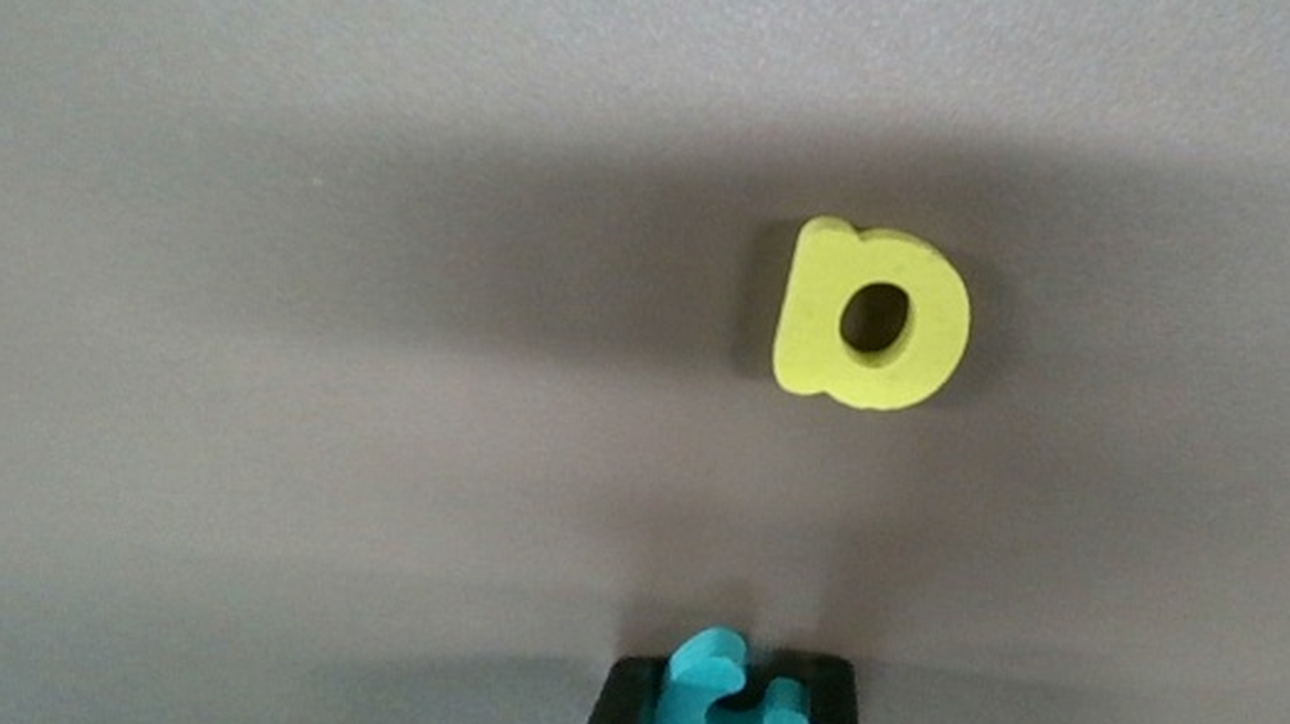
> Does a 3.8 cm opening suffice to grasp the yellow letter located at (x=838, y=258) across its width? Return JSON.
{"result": true}
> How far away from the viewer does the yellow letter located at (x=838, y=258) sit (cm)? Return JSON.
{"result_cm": 12.7}
